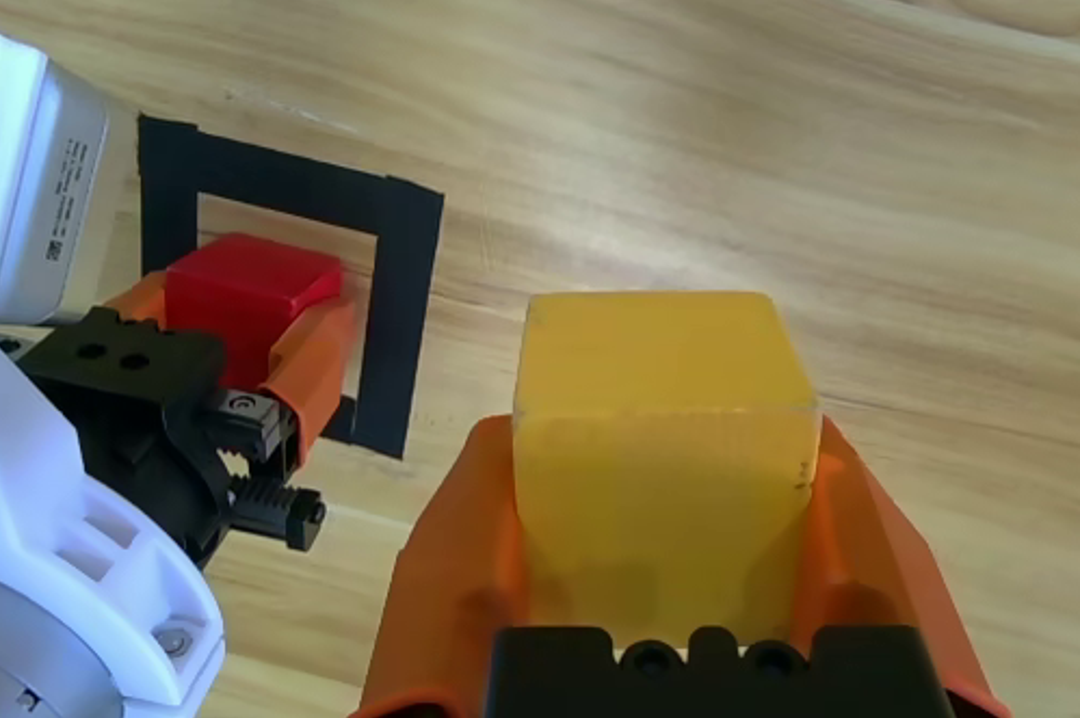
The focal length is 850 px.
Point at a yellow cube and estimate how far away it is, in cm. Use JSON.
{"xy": [665, 416], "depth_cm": 11.0}
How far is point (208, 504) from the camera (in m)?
0.202
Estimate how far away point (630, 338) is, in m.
0.128
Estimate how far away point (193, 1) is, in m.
0.254
